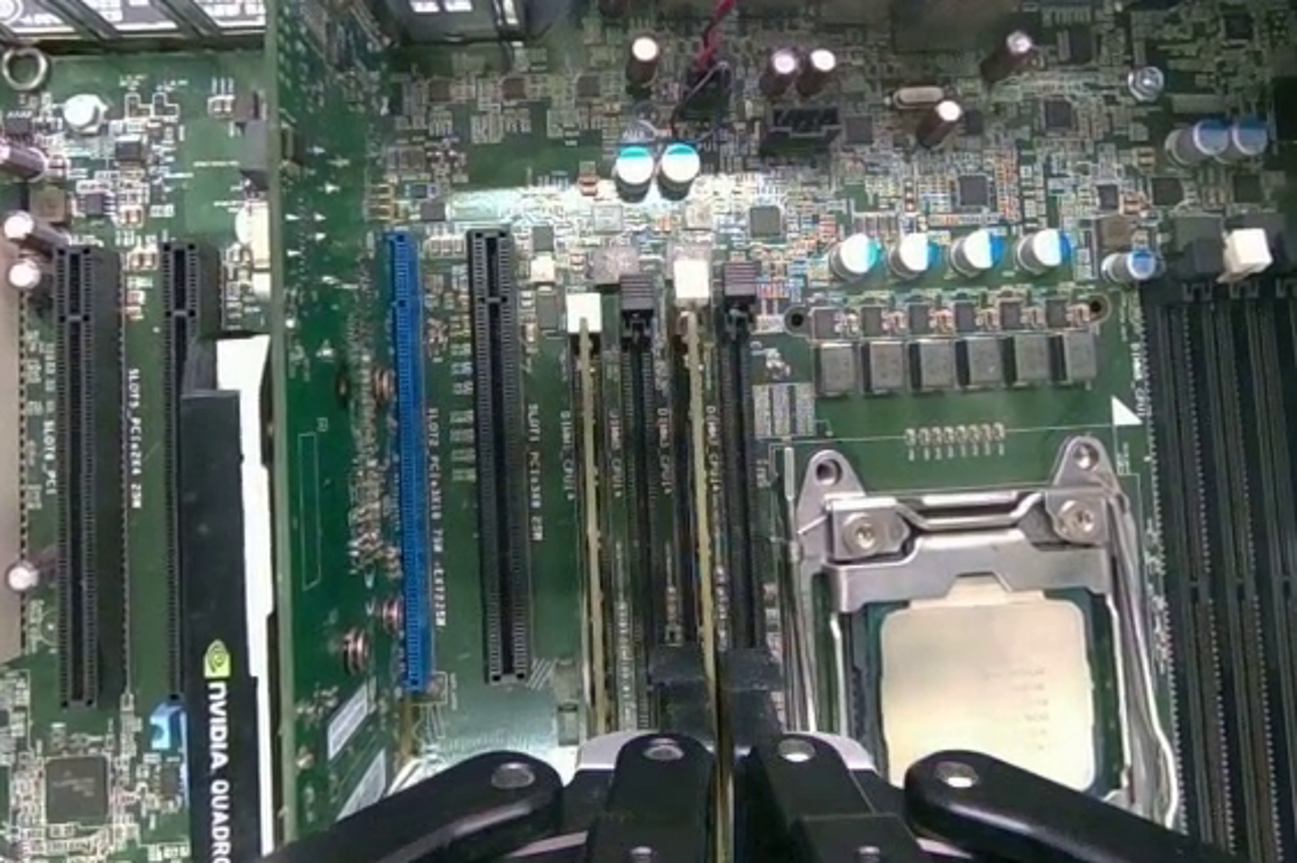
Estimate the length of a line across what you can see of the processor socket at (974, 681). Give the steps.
Actual size ≈ 4.4 cm
Endpoints: (882, 681), (1092, 681)
Size in pixels = 1092 − 882 = 210 px
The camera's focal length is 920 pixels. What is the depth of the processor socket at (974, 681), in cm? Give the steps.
Depth = focal length × actual size ÷ size in pixels = 920 × 4.4 ÷ 210 = 19.3 cm
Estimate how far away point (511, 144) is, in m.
0.20
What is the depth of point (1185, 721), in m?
0.19
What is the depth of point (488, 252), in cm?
18.6
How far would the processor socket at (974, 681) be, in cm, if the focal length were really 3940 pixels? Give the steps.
Depth = focal length × actual size ÷ size in pixels = 3940 × 4.4 ÷ 210 = 82.6 cm
